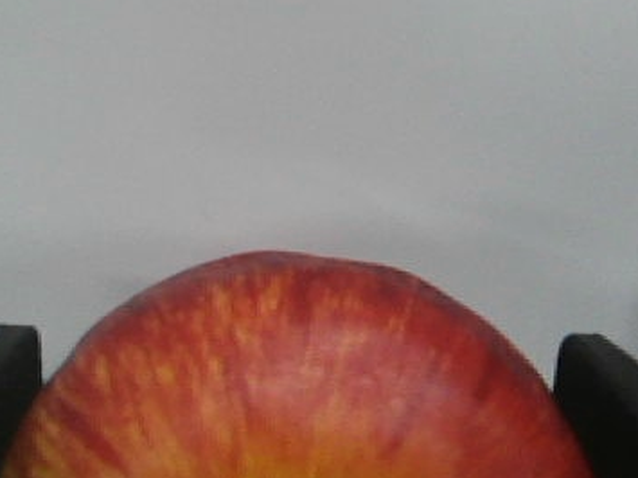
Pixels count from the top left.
- Would the apple at pixel (302, 471) be more than 200 millimetres from the camera in this shot?
- No
- Camera-to-spot at (159, 92) range? (Unit: mm) Roughly is fine. Spell it out.
- One hundred fifty-six millimetres
- Please tell me the depth of the spot at (633, 2) as seen from the camera. (Unit: mm) Roughly is fine. Spell it out.
- One hundred fifty-one millimetres
- Give me the depth of the spot at (434, 141). (Unit: mm) Roughly is fine. Spell it out.
- One hundred fifty-nine millimetres
- Quick one: depth of the spot at (417, 187)? (Unit: mm) Roughly is fine. Spell it out.
- One hundred sixty-three millimetres
- What distance separates the spot at (554, 151) from the camera? (Unit: mm) Roughly is fine. Spell it out.
- One hundred sixty millimetres
- is the camera less than 80 millimetres away from the spot at (428, 153)
- No
